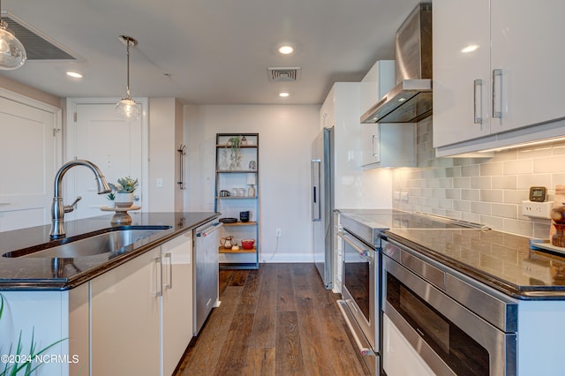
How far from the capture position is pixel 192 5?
1801 mm

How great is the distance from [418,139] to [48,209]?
14.7 ft

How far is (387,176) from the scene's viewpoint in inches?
113

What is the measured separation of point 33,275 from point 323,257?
2681mm

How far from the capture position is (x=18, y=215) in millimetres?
3152

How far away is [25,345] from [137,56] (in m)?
2.54

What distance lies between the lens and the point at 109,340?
920 millimetres

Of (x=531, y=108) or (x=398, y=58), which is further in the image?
(x=398, y=58)

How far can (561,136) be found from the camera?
33.6 inches

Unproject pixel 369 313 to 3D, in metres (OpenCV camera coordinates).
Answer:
(0.54, 0.78, 1.66)

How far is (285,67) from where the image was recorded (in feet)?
8.90

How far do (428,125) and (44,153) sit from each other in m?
4.46

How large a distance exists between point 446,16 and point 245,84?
7.34ft

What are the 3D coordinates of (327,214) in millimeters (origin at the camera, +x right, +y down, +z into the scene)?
(497, 285, 2932)

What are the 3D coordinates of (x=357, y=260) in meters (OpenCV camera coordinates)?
(0.54, 0.52, 1.92)

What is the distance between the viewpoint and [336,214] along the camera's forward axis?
277 cm

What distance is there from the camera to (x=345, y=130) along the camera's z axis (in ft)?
9.30

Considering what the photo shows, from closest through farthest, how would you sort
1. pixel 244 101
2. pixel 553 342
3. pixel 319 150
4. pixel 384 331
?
pixel 553 342 → pixel 384 331 → pixel 319 150 → pixel 244 101

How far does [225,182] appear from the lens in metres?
4.01

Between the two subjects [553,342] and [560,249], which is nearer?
[553,342]

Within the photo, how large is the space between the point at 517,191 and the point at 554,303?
91cm

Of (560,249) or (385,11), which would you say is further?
(385,11)

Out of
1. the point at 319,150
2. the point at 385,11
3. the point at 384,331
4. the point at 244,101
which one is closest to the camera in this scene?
the point at 384,331
